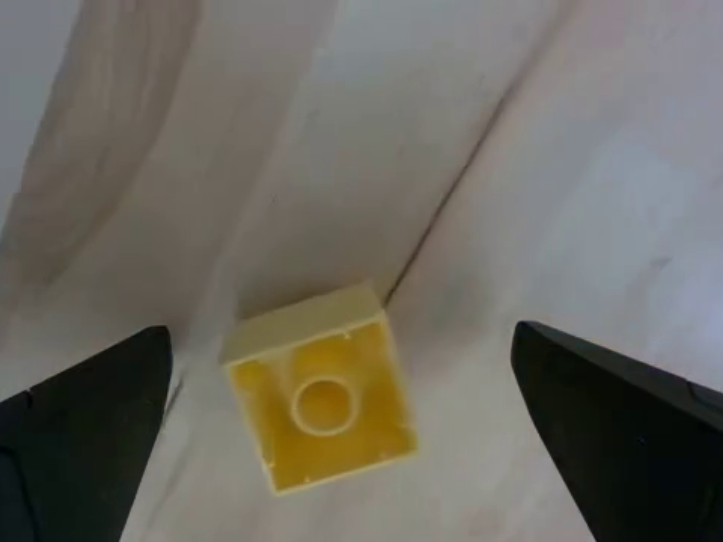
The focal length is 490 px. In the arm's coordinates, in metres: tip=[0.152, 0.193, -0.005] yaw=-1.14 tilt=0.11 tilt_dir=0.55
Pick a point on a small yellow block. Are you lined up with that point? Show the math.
Small yellow block: pixel (318, 395)
Spot straight below the gripper: (355, 350)
Gap right in the picture ≈ -0.009 m
Gap up in the picture ≈ -0.003 m
Picture right, in the arm's axes = (cos(yaw), sin(yaw)) = (cos(-1.14), sin(-1.14)) = (0.418, -0.909)
Picture up, in the arm's axes = (-sin(yaw), cos(yaw)) = (0.909, 0.418)
Move = gap right × picture right + gap up × picture up = -0.009 × (0.418, -0.909) + (-0.003) × (0.909, 0.418) = (-0.006, 0.007) m
Target = tip + move = (0.152, 0.193) + (-0.006, 0.007) = (0.146, 0.200) m
Length of the move = √((-0.006)² + 0.007²) = 0.009 m
Lined up (within 0.02 m)? 0.009 < 0.02, so yes
